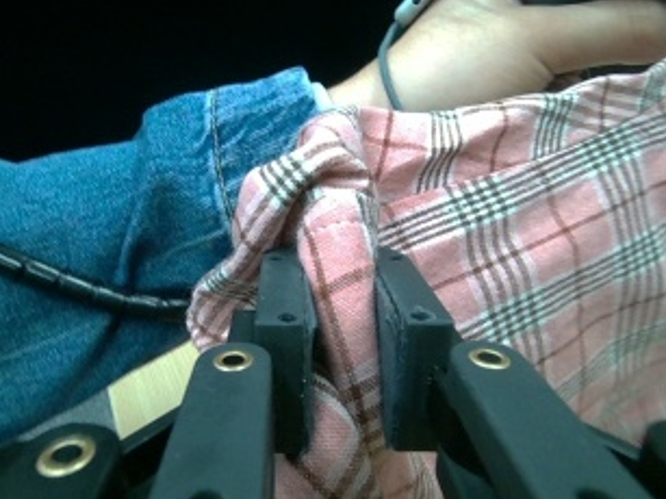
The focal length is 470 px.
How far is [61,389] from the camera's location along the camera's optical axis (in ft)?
0.536

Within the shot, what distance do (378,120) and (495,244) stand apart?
0.041 m

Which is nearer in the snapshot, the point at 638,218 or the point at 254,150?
the point at 638,218

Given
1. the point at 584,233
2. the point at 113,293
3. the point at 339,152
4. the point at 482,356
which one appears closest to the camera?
the point at 482,356

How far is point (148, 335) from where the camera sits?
0.585 feet

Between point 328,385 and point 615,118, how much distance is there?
0.105 metres

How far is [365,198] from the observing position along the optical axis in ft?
0.320

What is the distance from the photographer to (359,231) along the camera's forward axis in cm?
9.2

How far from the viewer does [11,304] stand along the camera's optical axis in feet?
0.513

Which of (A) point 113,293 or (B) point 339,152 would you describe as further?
(A) point 113,293

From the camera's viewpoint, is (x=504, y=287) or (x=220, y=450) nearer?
(x=220, y=450)

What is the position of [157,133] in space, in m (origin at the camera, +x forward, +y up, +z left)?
(0.170, 0.043, 0.066)

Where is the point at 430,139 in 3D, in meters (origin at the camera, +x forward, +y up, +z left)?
(0.114, 0.026, -0.023)

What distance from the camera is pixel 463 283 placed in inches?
4.47

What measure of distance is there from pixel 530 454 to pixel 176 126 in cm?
15.7

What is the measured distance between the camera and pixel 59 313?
16.3 cm

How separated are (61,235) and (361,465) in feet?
0.457

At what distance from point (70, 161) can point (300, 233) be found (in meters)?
0.129

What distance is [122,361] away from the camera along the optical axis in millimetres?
176

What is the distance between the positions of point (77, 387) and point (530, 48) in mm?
206

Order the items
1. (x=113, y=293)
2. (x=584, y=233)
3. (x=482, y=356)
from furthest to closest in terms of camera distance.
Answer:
1. (x=113, y=293)
2. (x=584, y=233)
3. (x=482, y=356)

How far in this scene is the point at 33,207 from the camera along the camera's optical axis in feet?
0.534

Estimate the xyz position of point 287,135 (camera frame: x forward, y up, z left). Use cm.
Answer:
(17.2, 4.2, 1.7)
